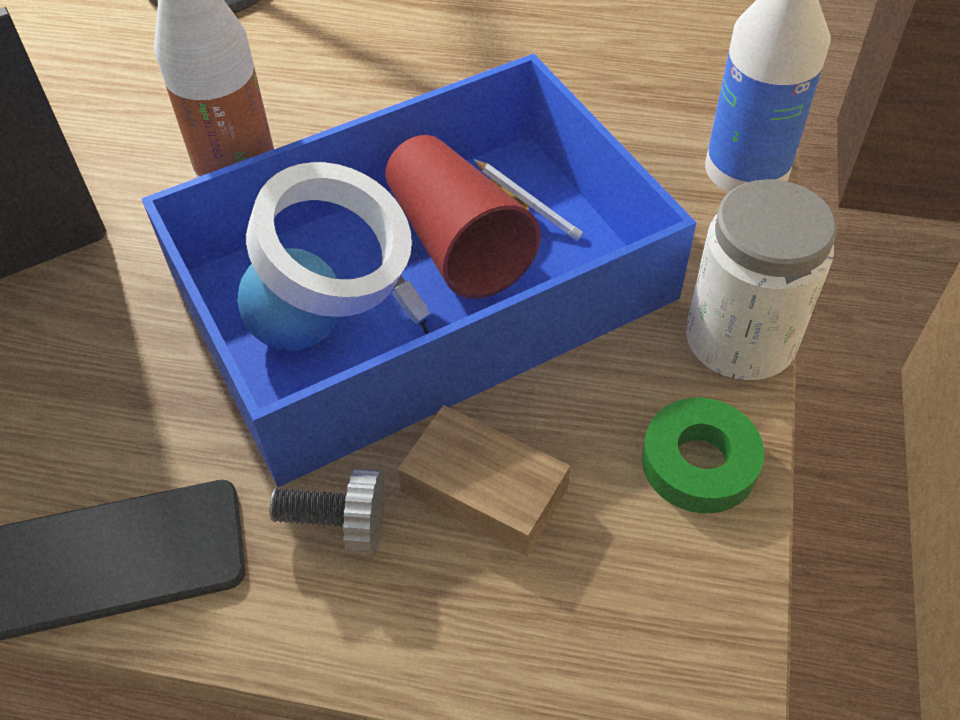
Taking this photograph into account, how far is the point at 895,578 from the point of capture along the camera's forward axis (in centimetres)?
137.1

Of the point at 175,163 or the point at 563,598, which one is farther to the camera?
the point at 175,163

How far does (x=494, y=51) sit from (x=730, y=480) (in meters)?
0.455

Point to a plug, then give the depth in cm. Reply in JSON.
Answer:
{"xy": [410, 301], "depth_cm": 66.9}

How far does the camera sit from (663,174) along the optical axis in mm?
772

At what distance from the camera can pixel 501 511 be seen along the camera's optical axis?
57.2 cm

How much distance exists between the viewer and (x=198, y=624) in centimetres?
56.4

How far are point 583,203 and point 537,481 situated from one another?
0.255 meters

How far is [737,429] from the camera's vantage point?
61.1 cm

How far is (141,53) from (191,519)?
47.2 centimetres

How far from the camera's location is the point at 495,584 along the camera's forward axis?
0.575m

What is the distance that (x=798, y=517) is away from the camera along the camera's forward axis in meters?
1.429

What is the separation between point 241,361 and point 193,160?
154 millimetres

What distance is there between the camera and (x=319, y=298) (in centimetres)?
60.7

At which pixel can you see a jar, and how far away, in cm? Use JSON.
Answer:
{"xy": [760, 278], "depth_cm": 57.7}

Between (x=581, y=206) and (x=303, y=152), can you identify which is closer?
(x=303, y=152)

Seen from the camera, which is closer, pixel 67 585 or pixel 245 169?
pixel 67 585

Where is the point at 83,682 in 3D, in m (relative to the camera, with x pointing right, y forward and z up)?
(-0.514, 1.307, -0.418)

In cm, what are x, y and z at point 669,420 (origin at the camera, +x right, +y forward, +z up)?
(11.6, 61.6, -3.7)
